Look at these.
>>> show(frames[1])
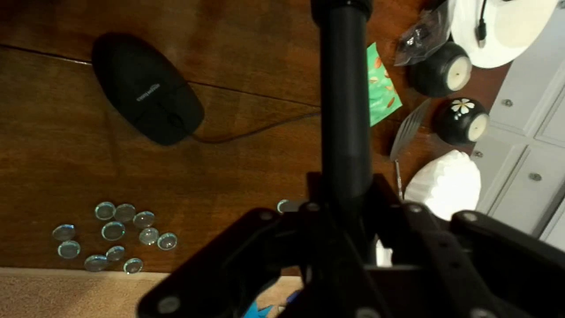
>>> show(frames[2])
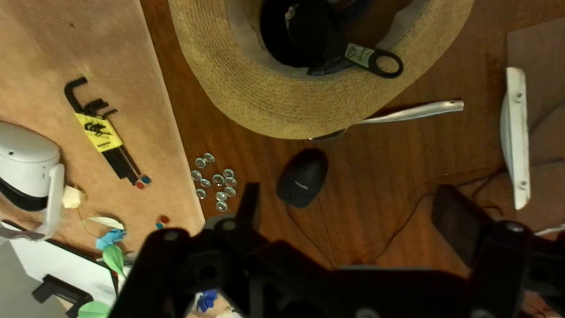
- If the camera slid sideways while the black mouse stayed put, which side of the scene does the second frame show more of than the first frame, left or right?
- left
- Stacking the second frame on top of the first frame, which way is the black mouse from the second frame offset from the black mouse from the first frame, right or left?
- right
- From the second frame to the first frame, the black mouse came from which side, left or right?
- right
